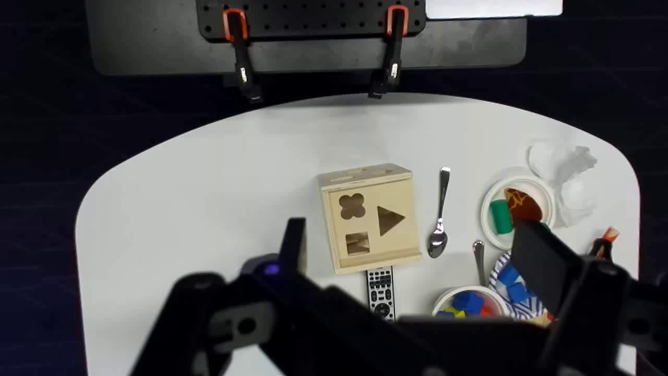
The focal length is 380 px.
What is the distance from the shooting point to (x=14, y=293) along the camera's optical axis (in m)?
1.429

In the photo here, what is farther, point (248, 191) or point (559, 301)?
point (248, 191)

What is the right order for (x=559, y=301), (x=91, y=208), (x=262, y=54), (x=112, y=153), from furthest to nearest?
1. (x=112, y=153)
2. (x=91, y=208)
3. (x=262, y=54)
4. (x=559, y=301)

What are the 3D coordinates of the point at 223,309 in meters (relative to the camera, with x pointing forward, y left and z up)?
(0.106, 0.031, -0.033)

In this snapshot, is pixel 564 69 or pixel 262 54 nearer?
pixel 262 54

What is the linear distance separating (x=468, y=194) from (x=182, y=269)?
0.554 metres

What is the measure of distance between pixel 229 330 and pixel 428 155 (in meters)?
0.646

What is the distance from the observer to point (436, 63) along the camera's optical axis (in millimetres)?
561

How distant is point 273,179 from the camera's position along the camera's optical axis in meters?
0.691

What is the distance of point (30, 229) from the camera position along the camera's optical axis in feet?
4.574

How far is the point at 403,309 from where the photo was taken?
0.756 m

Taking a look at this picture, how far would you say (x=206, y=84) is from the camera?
1361 mm

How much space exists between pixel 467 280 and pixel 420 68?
1.420 feet

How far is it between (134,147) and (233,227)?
0.894 metres

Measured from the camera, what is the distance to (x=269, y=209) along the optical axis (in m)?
0.699

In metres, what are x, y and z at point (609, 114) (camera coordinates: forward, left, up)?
(1.463, -1.041, 0.289)

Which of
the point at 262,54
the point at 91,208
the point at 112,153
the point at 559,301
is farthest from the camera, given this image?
the point at 112,153

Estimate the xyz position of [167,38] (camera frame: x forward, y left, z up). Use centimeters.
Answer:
(51.2, 22.6, 20.3)

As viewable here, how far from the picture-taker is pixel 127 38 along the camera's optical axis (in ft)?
1.663

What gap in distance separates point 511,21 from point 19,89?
5.041 ft

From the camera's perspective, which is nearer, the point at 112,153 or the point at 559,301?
the point at 559,301

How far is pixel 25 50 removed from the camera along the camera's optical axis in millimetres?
1292

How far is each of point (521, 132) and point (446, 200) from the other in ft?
0.623
